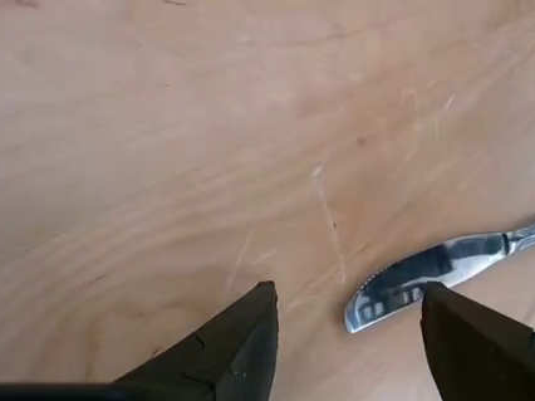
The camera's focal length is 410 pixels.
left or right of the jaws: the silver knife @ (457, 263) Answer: right
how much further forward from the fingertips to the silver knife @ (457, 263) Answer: 6.0 centimeters
